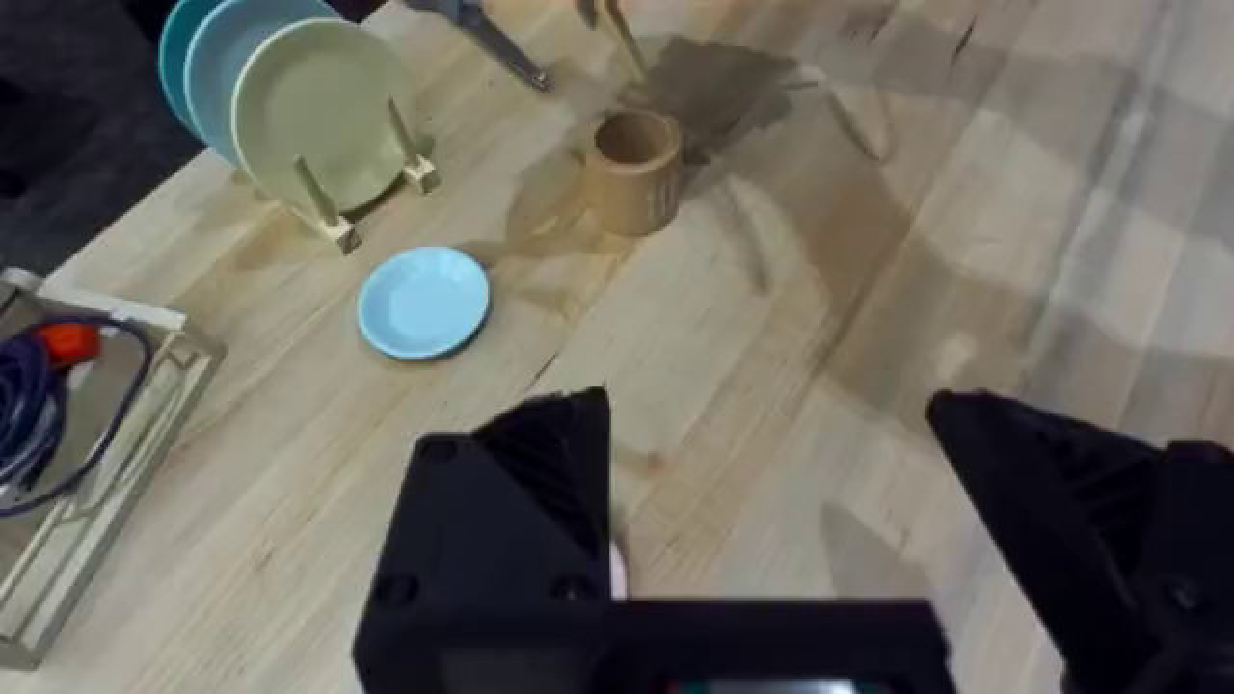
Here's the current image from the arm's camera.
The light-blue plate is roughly 0.08m across.
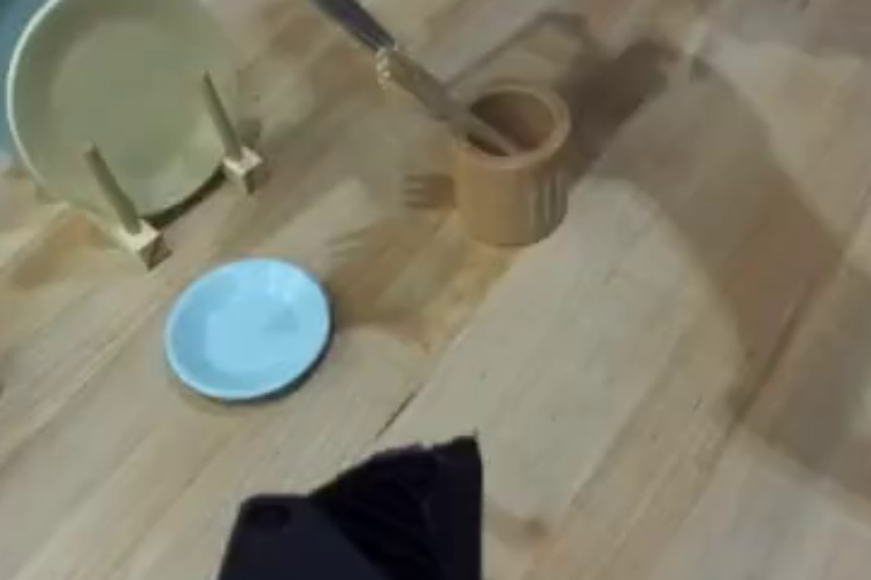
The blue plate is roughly 0.08m across.
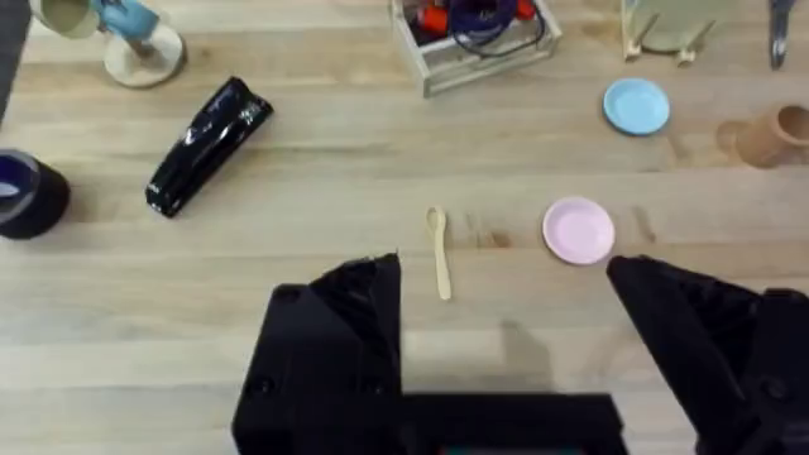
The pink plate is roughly 0.08m across.
